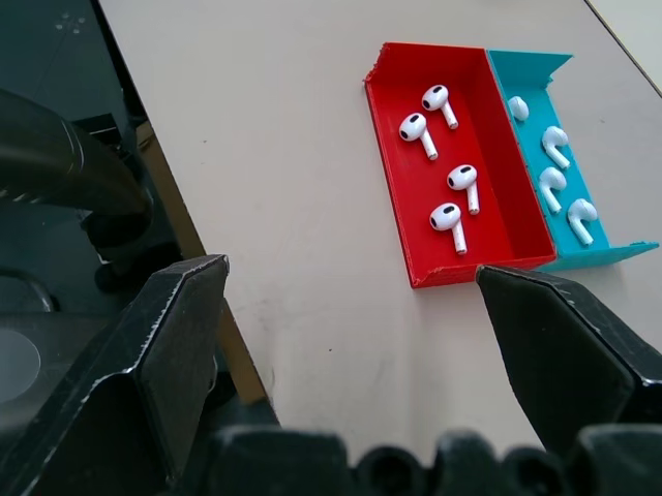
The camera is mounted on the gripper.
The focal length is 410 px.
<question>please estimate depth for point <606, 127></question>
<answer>31.2 cm</answer>
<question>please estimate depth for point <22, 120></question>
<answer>39.7 cm</answer>
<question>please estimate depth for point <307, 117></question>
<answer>25.7 cm</answer>
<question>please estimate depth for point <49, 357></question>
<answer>31.0 cm</answer>
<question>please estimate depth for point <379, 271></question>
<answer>22.5 cm</answer>
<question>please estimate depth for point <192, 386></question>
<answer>7.5 cm</answer>
